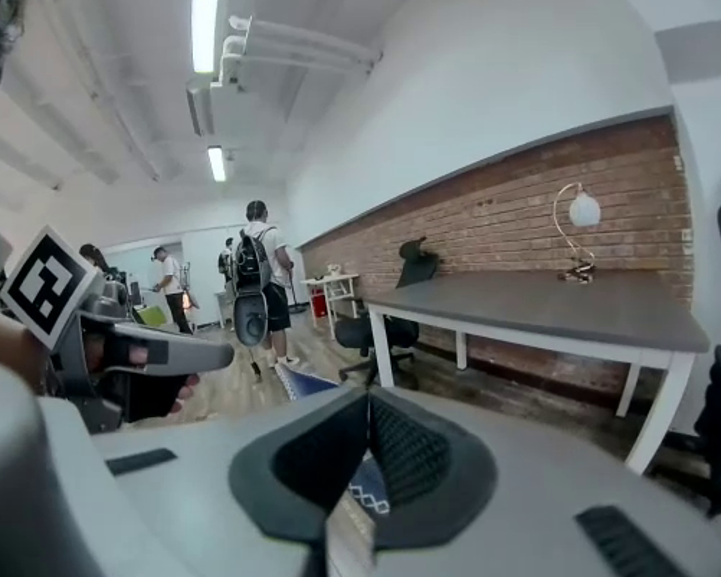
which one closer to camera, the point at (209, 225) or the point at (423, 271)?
point at (423, 271)
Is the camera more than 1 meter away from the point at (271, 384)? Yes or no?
yes
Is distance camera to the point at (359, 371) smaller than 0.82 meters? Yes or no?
no
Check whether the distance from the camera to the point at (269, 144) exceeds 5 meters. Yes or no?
no
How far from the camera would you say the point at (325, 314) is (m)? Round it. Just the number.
3.6
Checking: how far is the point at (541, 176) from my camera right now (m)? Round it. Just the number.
0.8
